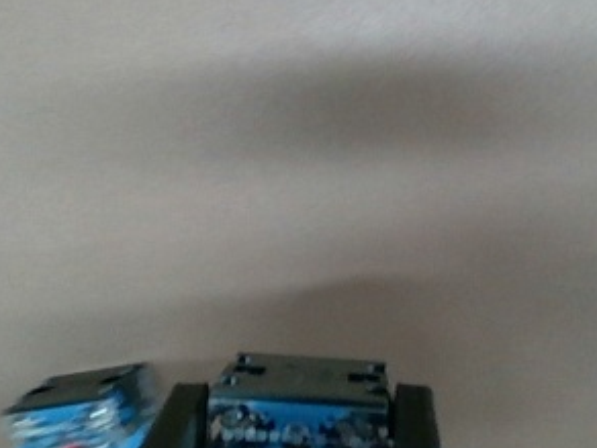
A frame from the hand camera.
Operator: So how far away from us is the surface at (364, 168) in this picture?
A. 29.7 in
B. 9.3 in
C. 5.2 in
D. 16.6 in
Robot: B
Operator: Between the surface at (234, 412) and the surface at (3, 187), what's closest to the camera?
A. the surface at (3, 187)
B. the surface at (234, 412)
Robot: B
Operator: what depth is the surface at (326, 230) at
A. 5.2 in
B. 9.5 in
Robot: B
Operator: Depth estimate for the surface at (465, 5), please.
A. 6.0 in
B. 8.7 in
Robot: B
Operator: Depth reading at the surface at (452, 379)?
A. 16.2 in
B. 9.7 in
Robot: B
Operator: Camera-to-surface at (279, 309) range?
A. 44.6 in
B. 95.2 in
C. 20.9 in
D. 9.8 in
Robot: D
